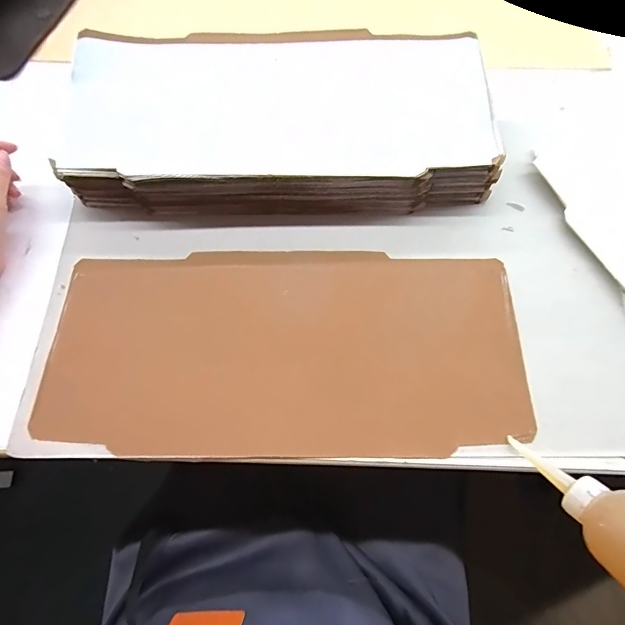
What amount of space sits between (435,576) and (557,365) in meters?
0.26

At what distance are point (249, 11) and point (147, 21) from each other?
5.10 inches

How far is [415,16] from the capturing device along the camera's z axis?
0.55 metres

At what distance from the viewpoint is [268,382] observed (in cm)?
39.9

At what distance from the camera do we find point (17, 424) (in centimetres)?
33.4

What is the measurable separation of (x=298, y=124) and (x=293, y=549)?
17.65 inches

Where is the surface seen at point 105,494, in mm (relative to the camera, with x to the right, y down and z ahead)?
(-558, 492, 1055)

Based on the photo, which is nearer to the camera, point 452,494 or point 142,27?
point 142,27

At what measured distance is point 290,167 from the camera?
0.44 metres

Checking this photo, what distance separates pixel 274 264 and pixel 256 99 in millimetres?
182

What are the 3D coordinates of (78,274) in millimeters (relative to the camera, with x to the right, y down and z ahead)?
(-233, -38, 388)

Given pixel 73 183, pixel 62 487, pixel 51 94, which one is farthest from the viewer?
pixel 62 487

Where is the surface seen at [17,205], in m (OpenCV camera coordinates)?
(-0.310, -0.112, 0.411)

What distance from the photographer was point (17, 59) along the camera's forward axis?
528mm

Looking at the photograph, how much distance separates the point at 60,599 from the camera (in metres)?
0.95

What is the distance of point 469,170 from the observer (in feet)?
1.24

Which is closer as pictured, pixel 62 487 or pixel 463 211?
pixel 463 211

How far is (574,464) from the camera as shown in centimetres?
32.0

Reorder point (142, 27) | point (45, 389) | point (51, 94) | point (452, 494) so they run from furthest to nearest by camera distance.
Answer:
point (452, 494) > point (142, 27) > point (51, 94) > point (45, 389)

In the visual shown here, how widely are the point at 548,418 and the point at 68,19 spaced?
0.73 metres

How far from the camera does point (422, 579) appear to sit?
405 mm

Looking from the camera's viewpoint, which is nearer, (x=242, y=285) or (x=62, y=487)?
(x=242, y=285)

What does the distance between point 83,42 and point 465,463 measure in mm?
554
